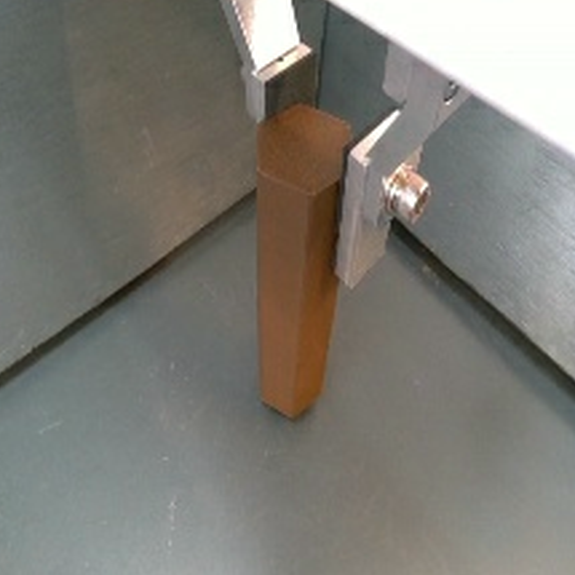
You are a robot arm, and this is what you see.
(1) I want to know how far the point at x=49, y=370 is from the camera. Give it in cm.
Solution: 20.7
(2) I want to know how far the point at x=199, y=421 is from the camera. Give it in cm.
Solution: 19.8
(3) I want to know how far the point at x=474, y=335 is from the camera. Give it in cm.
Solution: 23.0
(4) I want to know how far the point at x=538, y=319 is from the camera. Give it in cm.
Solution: 21.5
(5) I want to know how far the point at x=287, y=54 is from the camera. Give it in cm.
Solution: 14.1
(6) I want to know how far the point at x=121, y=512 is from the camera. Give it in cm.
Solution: 17.6
